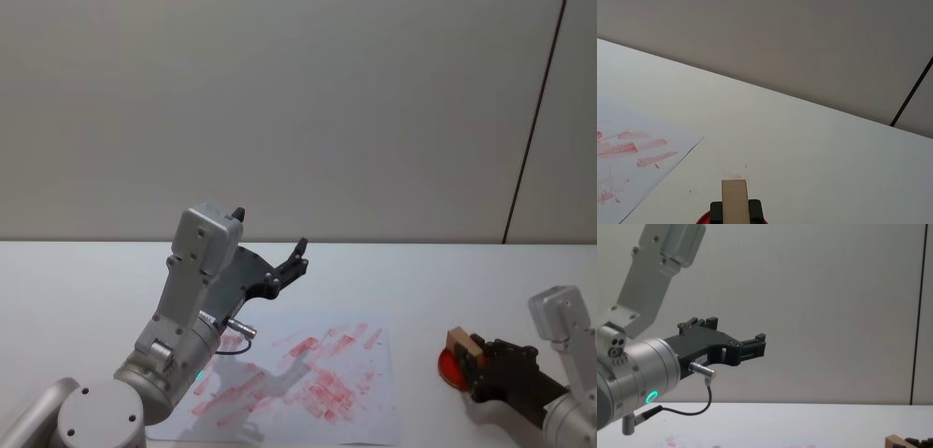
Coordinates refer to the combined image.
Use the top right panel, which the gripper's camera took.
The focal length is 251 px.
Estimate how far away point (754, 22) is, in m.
0.361
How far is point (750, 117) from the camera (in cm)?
33.6
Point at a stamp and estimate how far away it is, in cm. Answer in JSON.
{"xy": [736, 199], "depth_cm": 16.2}
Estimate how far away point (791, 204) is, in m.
0.239
